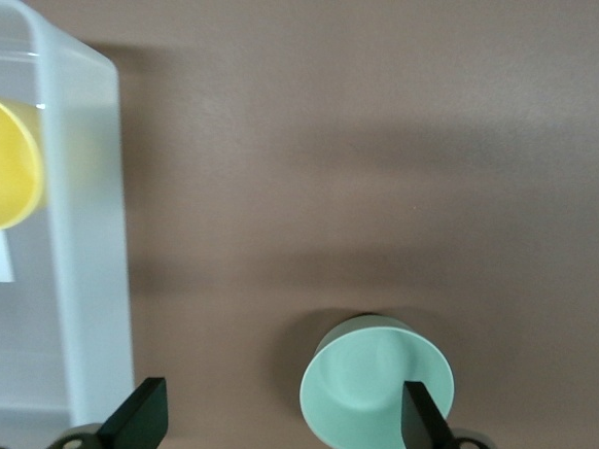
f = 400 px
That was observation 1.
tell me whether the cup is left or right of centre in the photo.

left

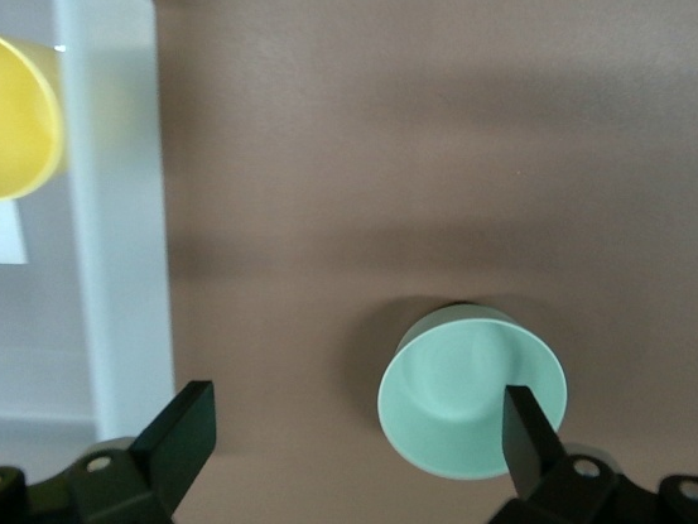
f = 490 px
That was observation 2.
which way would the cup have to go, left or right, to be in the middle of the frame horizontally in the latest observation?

right

